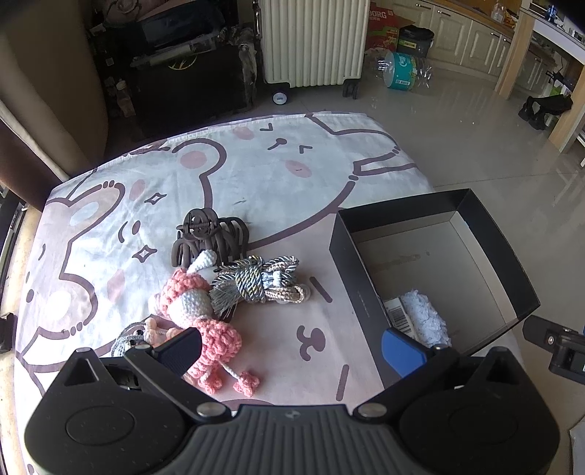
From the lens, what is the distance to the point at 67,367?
2.60 inches

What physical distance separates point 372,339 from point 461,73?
1968 millimetres

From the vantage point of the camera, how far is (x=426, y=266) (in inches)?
12.05

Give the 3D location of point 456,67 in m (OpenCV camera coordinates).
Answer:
(1.058, -1.285, 1.151)

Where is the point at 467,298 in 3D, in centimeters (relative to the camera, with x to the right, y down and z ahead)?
(21.7, 3.9, 28.5)

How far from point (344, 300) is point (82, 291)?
34.3cm

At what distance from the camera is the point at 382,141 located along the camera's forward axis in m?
0.434

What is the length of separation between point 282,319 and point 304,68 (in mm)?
836

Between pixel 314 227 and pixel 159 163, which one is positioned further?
pixel 159 163

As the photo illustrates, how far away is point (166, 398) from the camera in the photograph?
65 millimetres

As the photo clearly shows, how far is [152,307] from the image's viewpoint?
10.72 inches

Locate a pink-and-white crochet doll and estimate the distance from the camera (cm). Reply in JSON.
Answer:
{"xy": [197, 311], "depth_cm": 23.9}

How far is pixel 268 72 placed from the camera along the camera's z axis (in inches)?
27.97

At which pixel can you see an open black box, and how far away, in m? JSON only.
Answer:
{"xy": [519, 270], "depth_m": 0.234}

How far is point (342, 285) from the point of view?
0.968ft

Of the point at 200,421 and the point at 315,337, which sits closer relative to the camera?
the point at 200,421

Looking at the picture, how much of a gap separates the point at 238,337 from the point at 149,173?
1.100 ft

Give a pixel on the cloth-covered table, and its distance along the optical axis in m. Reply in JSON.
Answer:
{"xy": [256, 175], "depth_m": 0.383}

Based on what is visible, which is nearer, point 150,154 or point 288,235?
point 288,235

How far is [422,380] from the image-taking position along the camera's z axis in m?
0.071
